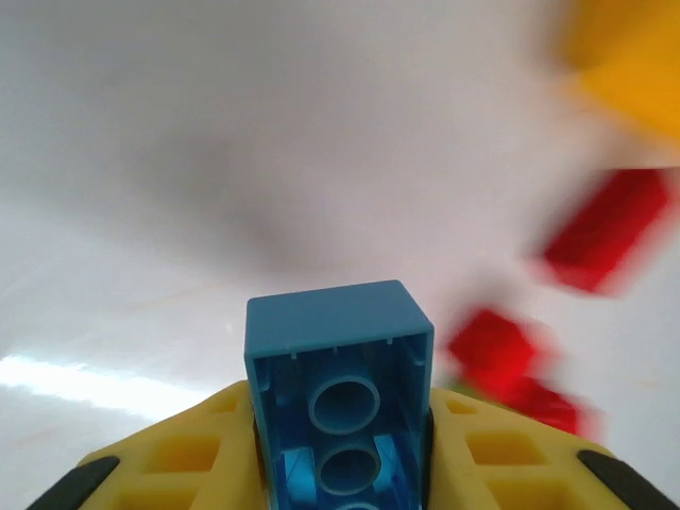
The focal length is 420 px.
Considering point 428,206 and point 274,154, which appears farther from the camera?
point 428,206

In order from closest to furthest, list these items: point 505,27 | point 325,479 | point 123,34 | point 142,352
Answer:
point 325,479
point 123,34
point 142,352
point 505,27

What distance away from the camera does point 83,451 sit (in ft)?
0.482

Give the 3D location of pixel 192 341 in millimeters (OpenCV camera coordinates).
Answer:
(-54, 32, 153)

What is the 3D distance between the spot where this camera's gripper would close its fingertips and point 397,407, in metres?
0.014

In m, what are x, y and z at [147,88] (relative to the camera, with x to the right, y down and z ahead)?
(-0.062, -0.053, 0.132)

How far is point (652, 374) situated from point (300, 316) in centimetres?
27.2

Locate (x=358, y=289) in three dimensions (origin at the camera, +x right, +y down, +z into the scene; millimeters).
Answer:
(4, 7, 87)

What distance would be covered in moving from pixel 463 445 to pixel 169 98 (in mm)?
130

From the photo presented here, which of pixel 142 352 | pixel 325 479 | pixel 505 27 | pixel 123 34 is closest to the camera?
pixel 325 479

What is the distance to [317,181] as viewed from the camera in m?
0.157

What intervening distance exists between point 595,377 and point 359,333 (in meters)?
0.224

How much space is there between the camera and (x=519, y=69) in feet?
0.585

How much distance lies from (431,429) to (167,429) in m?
0.046

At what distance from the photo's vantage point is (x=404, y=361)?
8.0 cm

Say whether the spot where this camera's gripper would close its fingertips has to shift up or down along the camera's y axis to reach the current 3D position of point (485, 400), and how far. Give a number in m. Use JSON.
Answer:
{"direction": "down", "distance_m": 0.028}

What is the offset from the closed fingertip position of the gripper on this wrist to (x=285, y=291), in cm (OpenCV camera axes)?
(-2.3, -2.0, 6.8)

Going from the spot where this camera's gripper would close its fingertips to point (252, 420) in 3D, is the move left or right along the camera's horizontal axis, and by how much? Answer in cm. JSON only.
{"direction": "left", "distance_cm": 1.8}

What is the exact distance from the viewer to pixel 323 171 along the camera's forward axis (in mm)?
157

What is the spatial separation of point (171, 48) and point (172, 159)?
35 mm

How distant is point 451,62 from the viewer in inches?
6.56

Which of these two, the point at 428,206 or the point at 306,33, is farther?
the point at 428,206

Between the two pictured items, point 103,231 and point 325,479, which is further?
point 103,231

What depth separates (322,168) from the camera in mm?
157

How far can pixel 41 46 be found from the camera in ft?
0.397

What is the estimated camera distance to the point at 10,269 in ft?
0.423

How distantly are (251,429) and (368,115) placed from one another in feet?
0.405
